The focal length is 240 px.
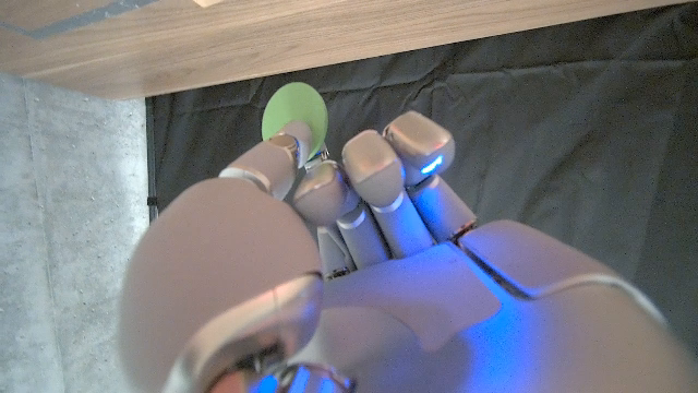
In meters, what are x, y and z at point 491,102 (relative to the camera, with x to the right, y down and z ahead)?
(0.287, -0.179, 0.471)

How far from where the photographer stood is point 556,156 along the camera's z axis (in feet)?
1.515

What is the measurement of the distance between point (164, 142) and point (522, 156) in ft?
2.939

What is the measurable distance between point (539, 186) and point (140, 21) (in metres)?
0.720

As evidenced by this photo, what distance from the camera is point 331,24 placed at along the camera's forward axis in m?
0.384

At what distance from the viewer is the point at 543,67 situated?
0.446 m

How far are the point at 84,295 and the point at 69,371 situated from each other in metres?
0.164

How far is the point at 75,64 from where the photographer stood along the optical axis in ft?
1.522

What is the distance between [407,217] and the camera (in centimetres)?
9.1

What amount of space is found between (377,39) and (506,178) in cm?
35.0

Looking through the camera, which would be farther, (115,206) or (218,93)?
(115,206)

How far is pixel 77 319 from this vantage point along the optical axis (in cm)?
60.9

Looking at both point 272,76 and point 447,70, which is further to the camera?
point 272,76

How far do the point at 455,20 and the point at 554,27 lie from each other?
0.203m

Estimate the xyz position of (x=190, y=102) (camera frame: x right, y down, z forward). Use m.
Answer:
(-0.410, -0.247, 0.649)

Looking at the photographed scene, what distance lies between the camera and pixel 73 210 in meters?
0.603

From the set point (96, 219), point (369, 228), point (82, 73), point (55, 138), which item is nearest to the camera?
point (369, 228)

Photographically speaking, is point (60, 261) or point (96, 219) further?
point (96, 219)

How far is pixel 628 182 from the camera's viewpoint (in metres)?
0.444

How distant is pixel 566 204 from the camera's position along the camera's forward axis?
1.539 feet

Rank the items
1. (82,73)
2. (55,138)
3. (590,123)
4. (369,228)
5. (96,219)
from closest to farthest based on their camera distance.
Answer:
(369,228) → (590,123) → (82,73) → (55,138) → (96,219)

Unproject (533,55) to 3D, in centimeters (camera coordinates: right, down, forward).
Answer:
(35.0, -24.9, 44.7)

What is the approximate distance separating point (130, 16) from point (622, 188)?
0.848 metres
